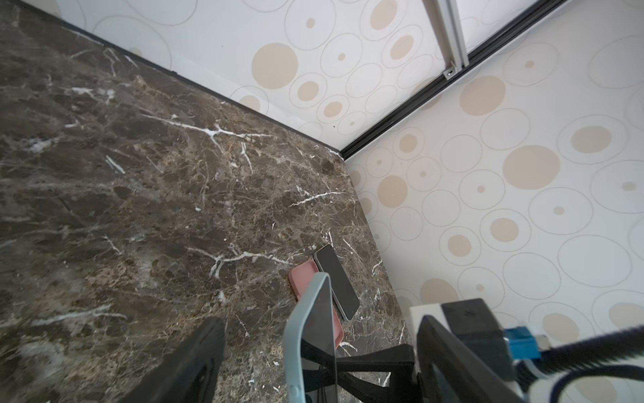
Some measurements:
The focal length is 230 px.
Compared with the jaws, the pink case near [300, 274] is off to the left.
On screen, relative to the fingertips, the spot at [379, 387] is lower.
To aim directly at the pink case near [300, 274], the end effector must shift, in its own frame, down.
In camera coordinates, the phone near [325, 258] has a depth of 19.3 inches.
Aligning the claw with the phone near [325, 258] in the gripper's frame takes 0.6 inches right and 9.3 inches down.
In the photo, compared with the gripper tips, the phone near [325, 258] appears higher.
